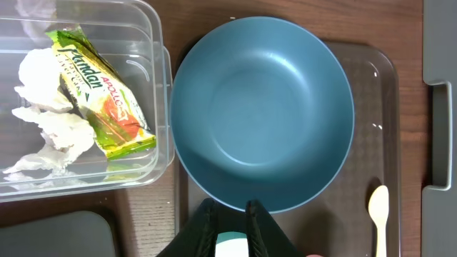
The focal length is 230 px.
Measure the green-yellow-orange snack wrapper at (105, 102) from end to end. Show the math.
Real size ~ 12.3 cm
Endpoints: (66, 30), (132, 152)
Size in the image = sqrt((132 - 66)**2 + (152 - 30)**2) = 139 px
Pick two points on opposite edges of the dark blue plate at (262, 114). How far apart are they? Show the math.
Real size ~ 19.9 cm
Endpoints: (171, 114), (353, 114)
Size in the image = 353 - 171 = 182 px
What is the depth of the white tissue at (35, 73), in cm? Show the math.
Real size ~ 5.2 cm
Endpoints: (28, 53), (48, 110)
Size in the image = sqrt((48 - 28)**2 + (110 - 53)**2) = 60 px
Distance from the camera = focal length * real size / size in the image = 230 * 5.2 / 60 = 19.9 cm
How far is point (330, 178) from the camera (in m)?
0.249
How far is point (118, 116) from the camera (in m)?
0.235
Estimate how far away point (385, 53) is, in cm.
33.3
